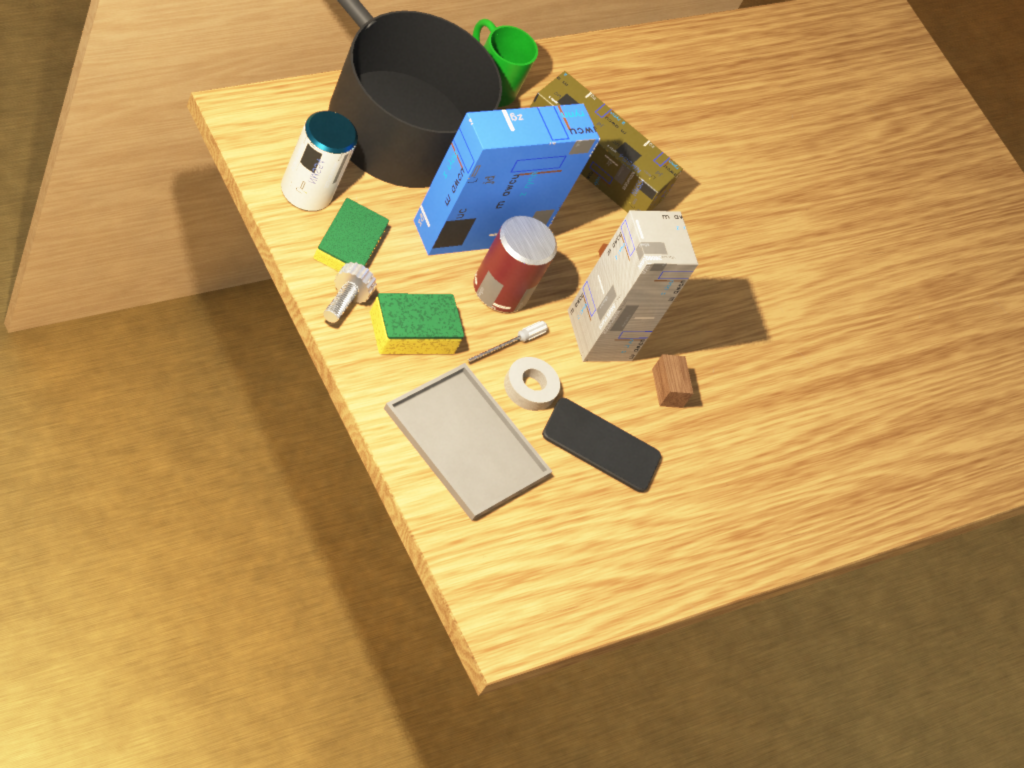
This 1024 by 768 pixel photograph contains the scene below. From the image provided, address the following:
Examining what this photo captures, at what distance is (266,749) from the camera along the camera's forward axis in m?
3.222

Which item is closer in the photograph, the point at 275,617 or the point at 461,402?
the point at 461,402

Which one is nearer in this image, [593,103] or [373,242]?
[373,242]

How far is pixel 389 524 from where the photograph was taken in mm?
3518

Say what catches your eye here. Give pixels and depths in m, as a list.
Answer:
- screwdriver (521,336): 2.645 m
- bolt (350,289): 2.567 m

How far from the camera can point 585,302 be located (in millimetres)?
2661

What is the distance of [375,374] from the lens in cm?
255.1

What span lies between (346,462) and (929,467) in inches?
44.51

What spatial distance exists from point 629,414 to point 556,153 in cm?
33.5

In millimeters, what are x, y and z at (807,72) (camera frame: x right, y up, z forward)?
(430, 453, 3118)

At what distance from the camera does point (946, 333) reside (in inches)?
114.91

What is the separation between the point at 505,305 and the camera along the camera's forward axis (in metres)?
2.655

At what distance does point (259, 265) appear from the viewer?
3.656 meters

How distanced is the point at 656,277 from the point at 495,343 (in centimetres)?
22.9

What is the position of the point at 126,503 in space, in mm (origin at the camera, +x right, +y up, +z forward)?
(-606, -188, 3372)

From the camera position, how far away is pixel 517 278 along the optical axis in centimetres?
261.0

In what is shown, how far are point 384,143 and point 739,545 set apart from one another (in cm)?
66.2

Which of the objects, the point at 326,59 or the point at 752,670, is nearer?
the point at 326,59
